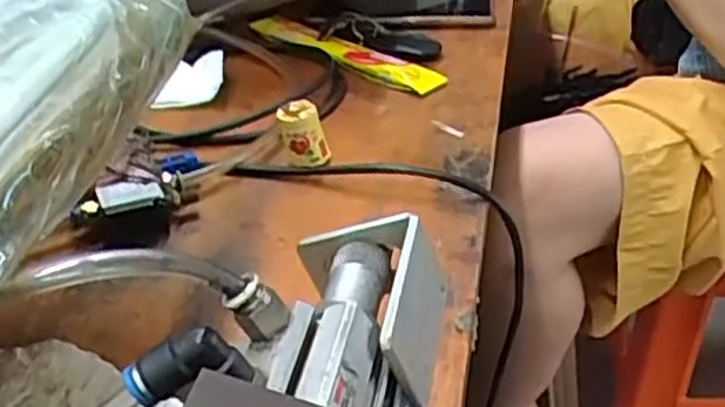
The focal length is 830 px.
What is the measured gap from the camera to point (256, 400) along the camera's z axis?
231mm

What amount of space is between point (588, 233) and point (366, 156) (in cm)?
26.6

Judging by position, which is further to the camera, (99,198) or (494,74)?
(494,74)

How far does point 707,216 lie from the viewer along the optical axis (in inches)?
29.70

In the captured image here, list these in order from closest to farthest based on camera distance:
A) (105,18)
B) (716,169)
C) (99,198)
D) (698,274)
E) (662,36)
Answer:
1. (105,18)
2. (99,198)
3. (716,169)
4. (698,274)
5. (662,36)

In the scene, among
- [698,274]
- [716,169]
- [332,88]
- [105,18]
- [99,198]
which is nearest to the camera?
[105,18]

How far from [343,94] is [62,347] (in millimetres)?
341

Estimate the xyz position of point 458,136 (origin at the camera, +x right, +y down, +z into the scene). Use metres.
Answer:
(0.066, -0.046, 0.568)

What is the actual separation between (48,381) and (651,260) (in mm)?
590

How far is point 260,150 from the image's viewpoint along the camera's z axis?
1.844 ft

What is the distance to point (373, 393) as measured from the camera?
0.27m

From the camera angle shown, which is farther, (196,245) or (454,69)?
(454,69)

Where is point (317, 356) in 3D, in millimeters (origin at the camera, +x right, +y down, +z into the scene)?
(-14, 47, 258)

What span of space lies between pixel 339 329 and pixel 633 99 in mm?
597

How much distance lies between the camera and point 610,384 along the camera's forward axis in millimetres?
1373

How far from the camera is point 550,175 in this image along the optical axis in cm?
71.9

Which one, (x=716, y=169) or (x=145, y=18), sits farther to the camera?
(x=716, y=169)

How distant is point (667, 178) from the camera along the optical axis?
0.73 m

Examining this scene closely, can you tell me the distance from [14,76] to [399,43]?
1.453ft

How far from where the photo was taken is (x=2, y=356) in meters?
0.32

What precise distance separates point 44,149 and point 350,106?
0.35m

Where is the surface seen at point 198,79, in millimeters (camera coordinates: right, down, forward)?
(-125, -95, 632)

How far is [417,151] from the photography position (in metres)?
0.56
